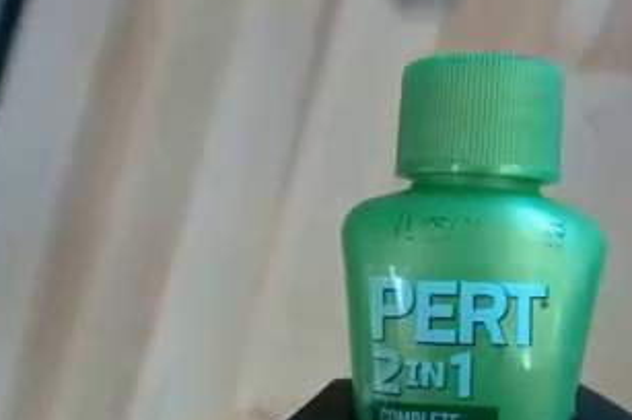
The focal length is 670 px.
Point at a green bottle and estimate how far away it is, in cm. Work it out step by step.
Position in the image: (476, 256)
Edge pixels: (353, 363), (580, 365)
Size in the image = √((580 - 353)² + (365 - 363)²) = 227 px
Physical size ≈ 2.8 cm
Distance = focal length · physical size / size in the image = 670 · 2.8 / 227 = 8.3 cm
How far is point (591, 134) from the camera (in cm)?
21.2
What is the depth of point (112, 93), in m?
0.30
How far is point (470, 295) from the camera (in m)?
0.08
